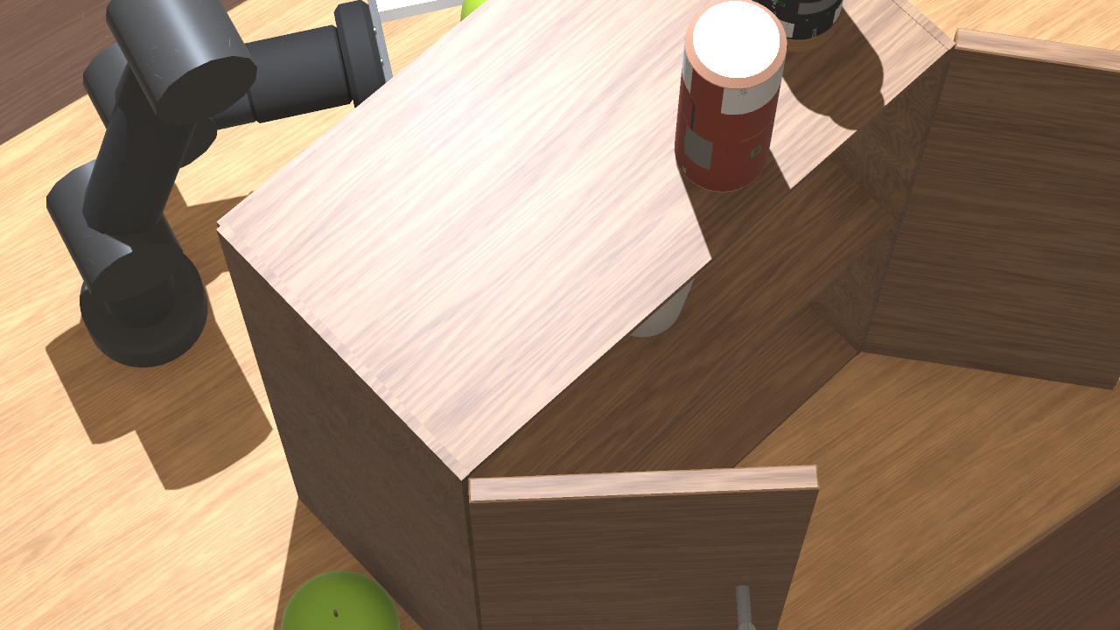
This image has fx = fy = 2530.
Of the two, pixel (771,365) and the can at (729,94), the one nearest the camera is the can at (729,94).
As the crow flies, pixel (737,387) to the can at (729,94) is sixty-one centimetres.
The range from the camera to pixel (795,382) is one hundred eighty-nine centimetres.
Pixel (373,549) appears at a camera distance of one hundred seventy-five centimetres.
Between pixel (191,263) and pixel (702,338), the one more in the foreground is pixel (702,338).
